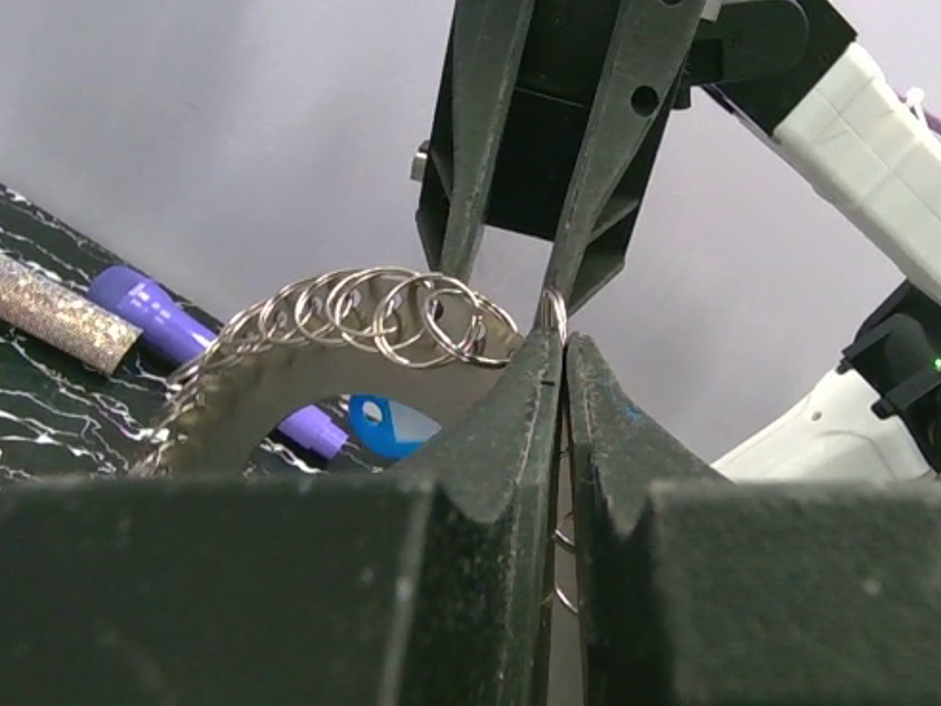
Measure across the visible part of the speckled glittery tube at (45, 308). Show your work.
True size ≈ 3.8 cm
Edge pixels: (32, 333), (59, 285)
Size in the image = √((59 - 32)² + (333 - 285)²) = 55 px
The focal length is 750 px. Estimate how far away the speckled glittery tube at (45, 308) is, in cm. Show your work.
Distance = focal length × true size / size in the image = 750 × 3.8 / 55 = 51.8 cm
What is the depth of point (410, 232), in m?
0.696
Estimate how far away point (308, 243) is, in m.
0.703
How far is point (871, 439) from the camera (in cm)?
42.3
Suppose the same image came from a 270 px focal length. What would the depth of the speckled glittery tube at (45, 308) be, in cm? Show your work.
Distance = focal length × true size / size in the image = 270 × 3.8 / 55 = 18.7 cm
